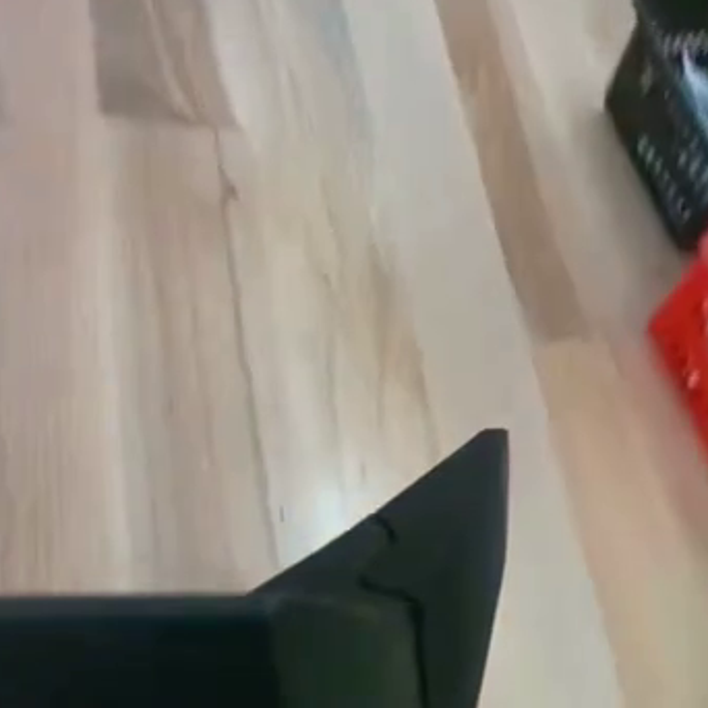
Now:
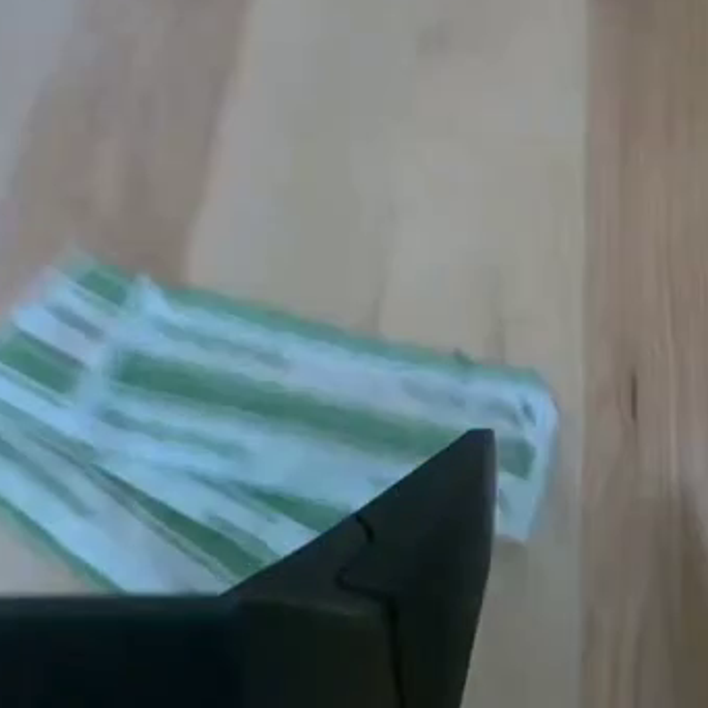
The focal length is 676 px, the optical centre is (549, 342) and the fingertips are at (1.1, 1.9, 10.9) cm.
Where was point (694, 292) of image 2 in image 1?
[25, 431]
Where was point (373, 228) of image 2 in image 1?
out of view
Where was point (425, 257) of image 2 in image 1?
out of view
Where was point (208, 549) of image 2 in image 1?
out of view
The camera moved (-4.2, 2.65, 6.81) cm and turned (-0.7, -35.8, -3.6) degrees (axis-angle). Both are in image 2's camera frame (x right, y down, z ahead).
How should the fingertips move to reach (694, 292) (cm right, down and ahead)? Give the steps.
Same point in image 1: (25, 431)
Lens distortion: small
Corrected for the turn = (25, 431) rotated by (0.7, 35.8, 3.6) degrees = (523, 390)
Parallax in x = 523 - 694 = -171 px
Pixels from centre = 523 - 549 = -26 px
Depth = (focal length · move right - pixels from centre · move ahead) / parallax = (676 · (-4.2) - (-26) · 6.81) / (-171) = (-2839.2 - (-177.06)) / (-171) = -2662.14 / (-171) = 15.6 cm
Right of the camera = (x - centre x) · depth / focal length = (694 - 549) · 15.6 / 676 = 3.3 cm
Down from the camera = (y - centre y) · depth / focal length = (292 - 342) · 15.6 / 676 = -1.2 cm
From the fingertips = (right, down, depth) - fingertips = (3.3, -1.2, 15.6) - (1.1, 1.9, 10.9) = (2.2, -3.1, 4.7) cm
Would closing now pinch that exact spot? no
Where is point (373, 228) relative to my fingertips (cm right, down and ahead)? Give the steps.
Same point in image 1: out of view, so can't triangulate
Depth by eye ≈ 15.7 cm
Right of the camera = (x - centre x) · depth / focal length = (373 - 549) · 15.7 / 676 = -4.1 cm
Down from the camera = (y - centre y) · depth / focal length = (228 - 342) · 15.7 / 676 = -2.6 cm
From the fingertips = (right, down, depth) - fingertips = (-4.1, -2.6, 15.7) - (1.1, 1.9, 10.9) = (-5.2, -4.5, 4.8) cm
Would closing now pinch that exact spot? no
